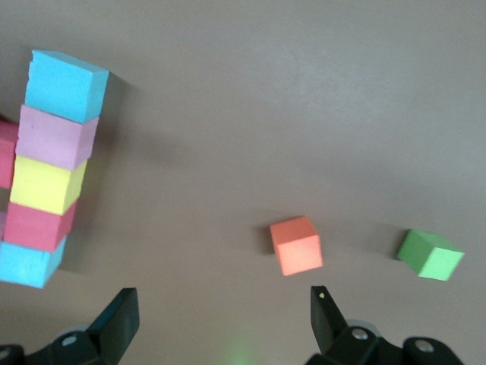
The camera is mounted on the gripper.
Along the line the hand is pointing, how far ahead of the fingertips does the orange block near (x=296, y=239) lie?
About 10.4 inches.
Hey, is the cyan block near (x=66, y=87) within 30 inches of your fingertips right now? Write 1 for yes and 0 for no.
1
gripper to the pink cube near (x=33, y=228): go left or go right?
Left.
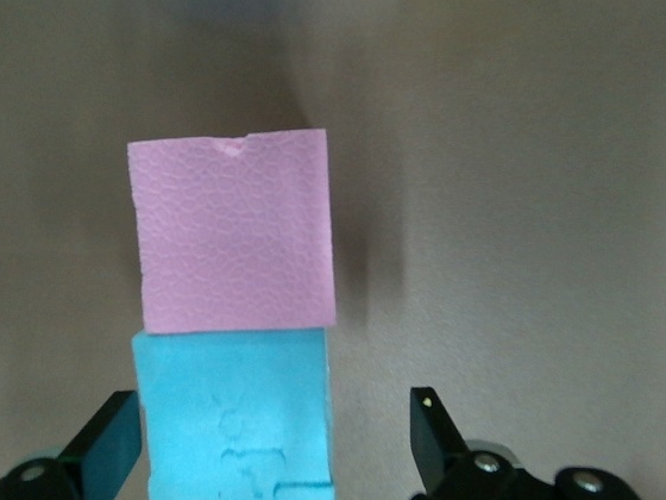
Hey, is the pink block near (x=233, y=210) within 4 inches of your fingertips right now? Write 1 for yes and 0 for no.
1
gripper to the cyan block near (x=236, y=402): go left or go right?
Left.
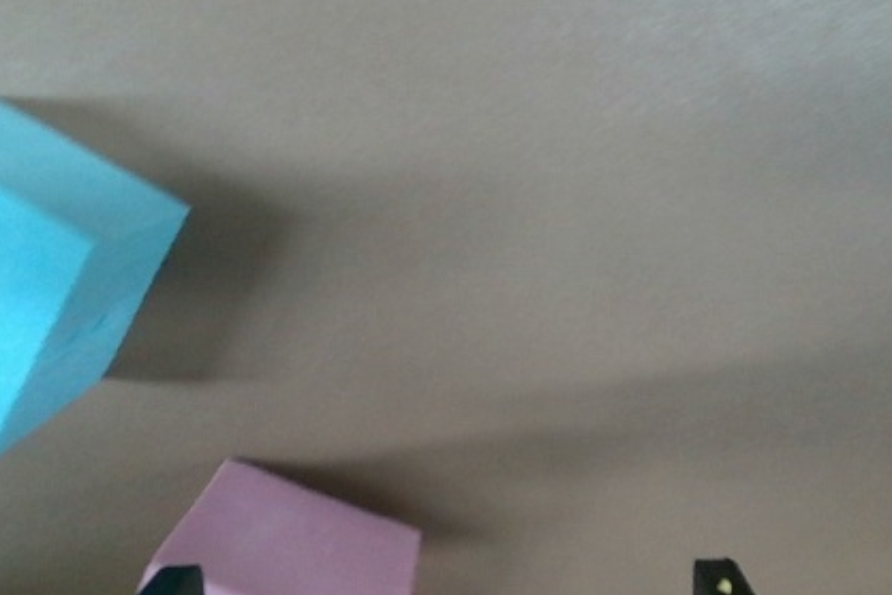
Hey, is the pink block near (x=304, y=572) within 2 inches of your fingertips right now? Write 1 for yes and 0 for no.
0
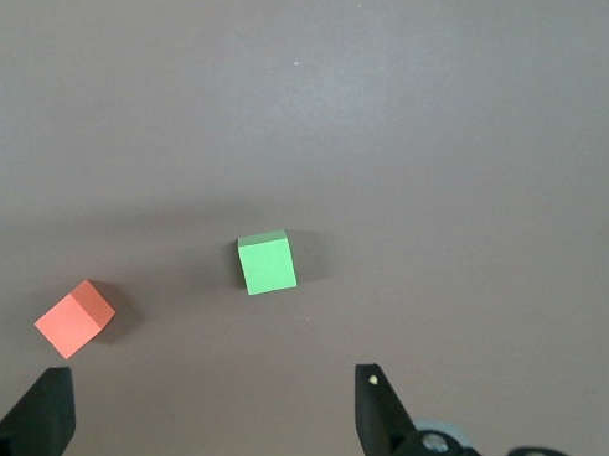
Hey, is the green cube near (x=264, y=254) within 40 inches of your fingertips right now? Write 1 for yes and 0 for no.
1
